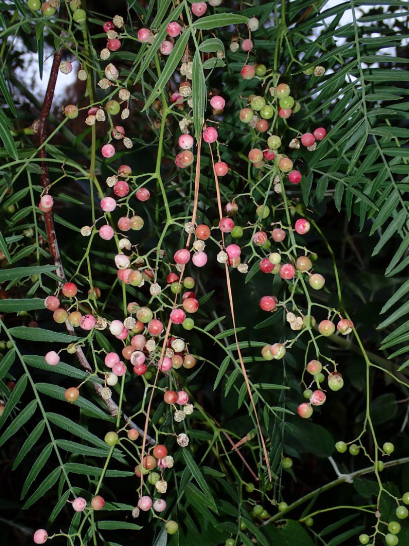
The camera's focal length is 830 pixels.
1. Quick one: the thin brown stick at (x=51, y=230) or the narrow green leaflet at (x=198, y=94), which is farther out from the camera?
the thin brown stick
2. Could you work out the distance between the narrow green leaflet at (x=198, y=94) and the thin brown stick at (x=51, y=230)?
approximately 12.3 cm
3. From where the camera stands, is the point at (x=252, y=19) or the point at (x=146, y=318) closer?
the point at (x=146, y=318)
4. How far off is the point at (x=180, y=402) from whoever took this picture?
approximately 39.5 cm
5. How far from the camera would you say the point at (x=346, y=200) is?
approximately 41.6 cm
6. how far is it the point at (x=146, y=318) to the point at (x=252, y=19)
approximately 16.9 cm
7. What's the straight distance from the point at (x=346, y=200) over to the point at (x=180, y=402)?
approximately 13.0 cm
